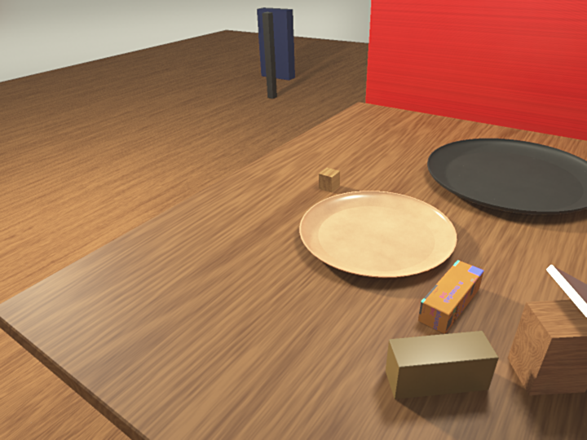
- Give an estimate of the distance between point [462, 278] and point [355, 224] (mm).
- ~189 millimetres
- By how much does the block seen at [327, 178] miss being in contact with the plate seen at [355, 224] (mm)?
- ~38 millimetres
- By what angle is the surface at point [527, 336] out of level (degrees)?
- ~90°
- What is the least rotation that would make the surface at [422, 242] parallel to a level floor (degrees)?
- ~0°
